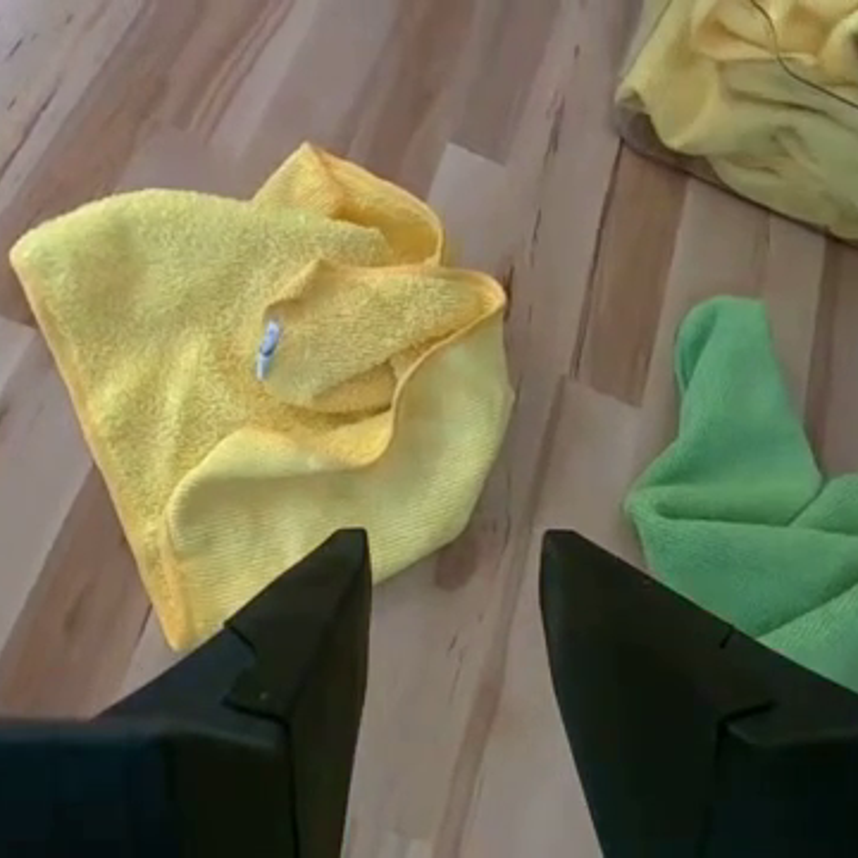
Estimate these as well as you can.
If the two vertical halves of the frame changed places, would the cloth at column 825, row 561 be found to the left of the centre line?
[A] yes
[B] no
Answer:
A
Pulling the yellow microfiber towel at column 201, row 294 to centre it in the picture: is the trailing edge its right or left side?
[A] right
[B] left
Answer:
B
